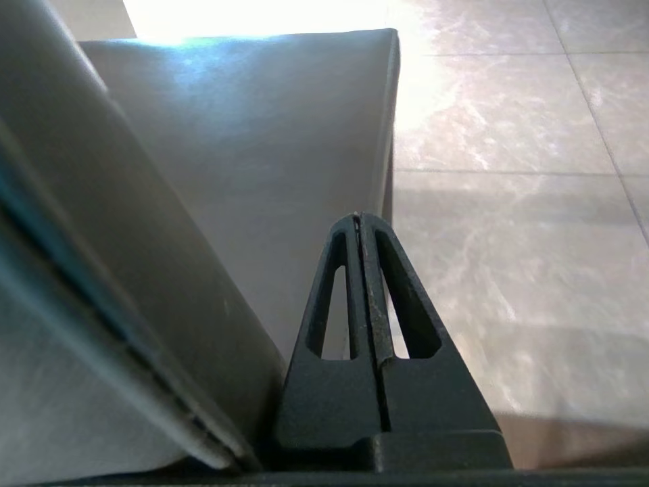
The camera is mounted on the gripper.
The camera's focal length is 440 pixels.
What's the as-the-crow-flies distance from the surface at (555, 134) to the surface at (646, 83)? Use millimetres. 393
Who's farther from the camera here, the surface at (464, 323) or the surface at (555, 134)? surface at (555, 134)
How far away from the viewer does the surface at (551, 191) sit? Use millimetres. 1050
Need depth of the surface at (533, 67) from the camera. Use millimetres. 1410
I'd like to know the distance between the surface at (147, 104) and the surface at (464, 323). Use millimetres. 708
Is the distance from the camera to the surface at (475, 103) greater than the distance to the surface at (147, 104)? Yes
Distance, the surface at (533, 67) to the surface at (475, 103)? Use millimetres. 283
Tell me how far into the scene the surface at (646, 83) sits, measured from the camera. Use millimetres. 1289
